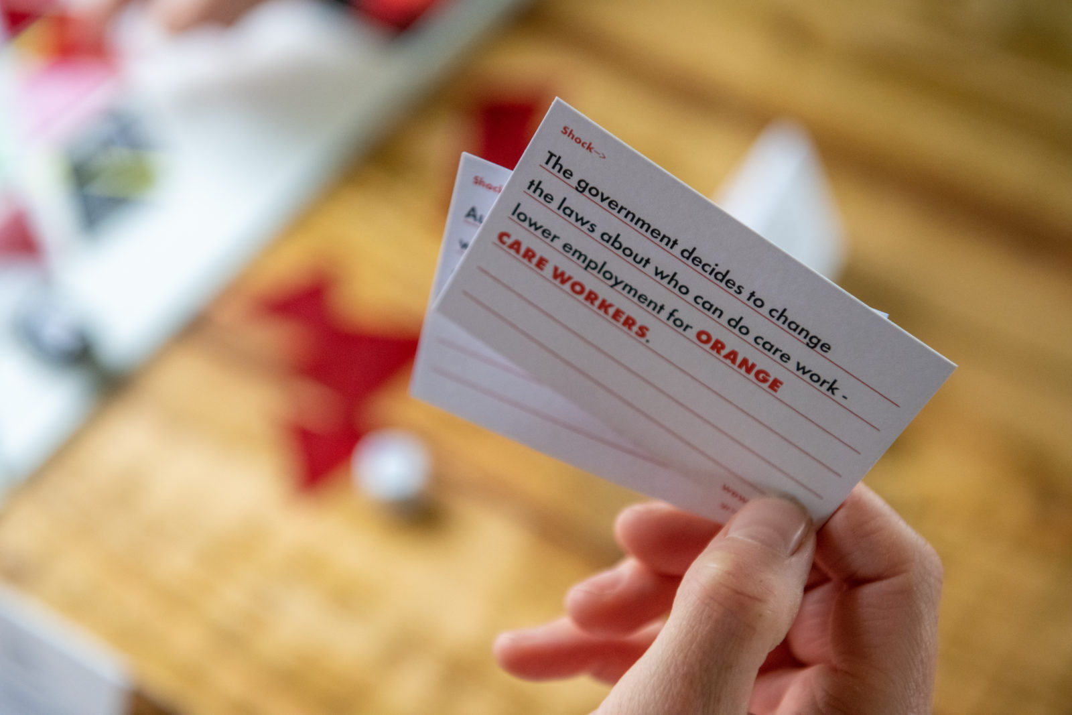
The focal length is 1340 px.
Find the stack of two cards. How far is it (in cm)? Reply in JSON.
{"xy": [655, 336], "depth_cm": 24.2}
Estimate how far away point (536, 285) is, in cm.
24.2
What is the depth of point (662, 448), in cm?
25.7
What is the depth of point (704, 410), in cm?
24.8
